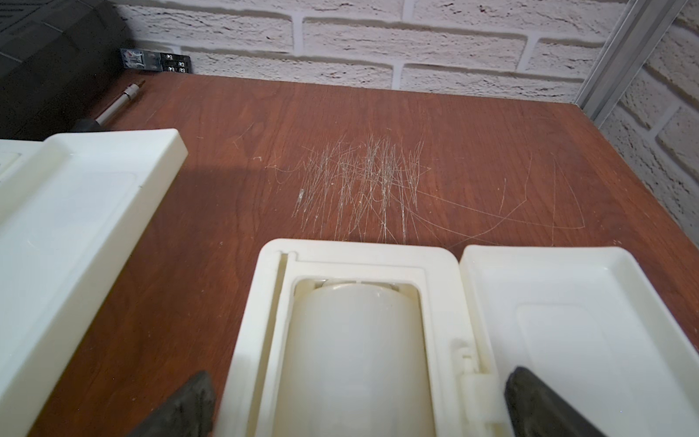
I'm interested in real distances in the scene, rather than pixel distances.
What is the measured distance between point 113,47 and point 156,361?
0.376 m

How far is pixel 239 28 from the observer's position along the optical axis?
38.0 cm

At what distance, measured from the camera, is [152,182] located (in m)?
0.154

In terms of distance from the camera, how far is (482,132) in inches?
12.84

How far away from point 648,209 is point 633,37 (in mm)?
212

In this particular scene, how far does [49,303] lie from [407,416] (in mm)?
130

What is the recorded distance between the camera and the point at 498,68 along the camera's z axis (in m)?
0.376

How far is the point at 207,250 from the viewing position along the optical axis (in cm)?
21.9

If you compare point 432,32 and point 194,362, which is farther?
point 432,32

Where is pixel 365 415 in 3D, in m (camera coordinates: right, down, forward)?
(0.006, 0.062, 0.099)

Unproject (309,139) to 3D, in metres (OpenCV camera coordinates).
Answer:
(-0.040, -0.077, 0.313)

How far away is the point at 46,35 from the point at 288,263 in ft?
1.131

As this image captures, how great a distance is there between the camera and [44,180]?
0.175m

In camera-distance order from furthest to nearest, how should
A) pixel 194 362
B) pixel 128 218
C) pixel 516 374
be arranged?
pixel 194 362
pixel 128 218
pixel 516 374

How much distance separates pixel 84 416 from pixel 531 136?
0.417 m

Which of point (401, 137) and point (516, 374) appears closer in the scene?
point (516, 374)

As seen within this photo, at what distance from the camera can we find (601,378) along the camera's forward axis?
0.110 m

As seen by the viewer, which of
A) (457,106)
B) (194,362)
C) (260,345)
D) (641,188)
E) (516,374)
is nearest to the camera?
(516,374)

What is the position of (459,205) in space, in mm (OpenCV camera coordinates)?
(99, -11, 256)

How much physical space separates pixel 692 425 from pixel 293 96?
389 millimetres

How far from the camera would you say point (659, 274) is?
0.214 metres

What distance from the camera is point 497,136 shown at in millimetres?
320

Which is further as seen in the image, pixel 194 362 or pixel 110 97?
pixel 110 97
